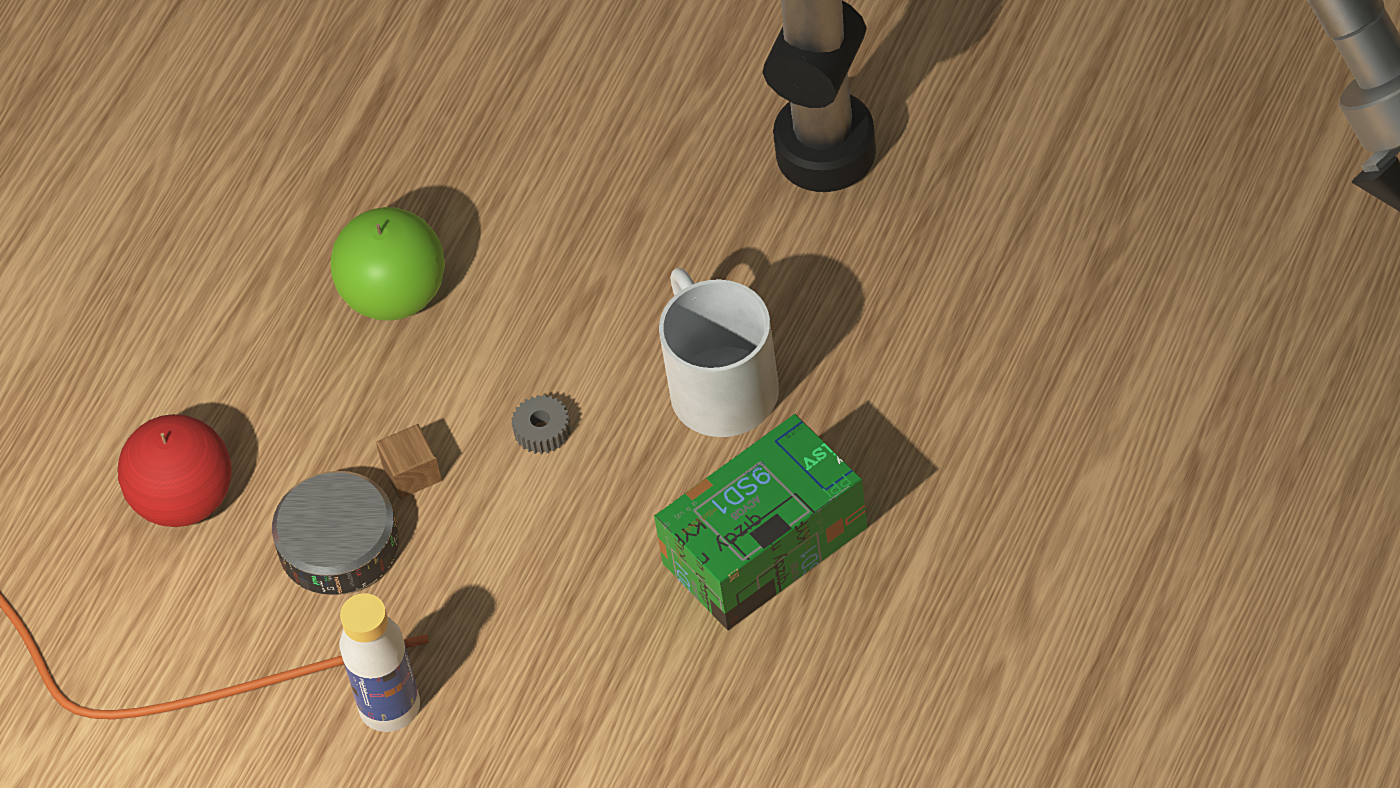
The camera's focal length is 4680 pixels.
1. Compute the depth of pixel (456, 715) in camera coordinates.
3.18 metres
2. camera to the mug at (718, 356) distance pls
3.32 metres
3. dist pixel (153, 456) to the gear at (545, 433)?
0.27 metres
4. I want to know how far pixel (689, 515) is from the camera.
3.18 metres
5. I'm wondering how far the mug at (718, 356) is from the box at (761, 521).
0.19 metres
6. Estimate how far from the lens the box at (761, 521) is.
3.17 metres
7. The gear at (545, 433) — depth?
3.29 metres
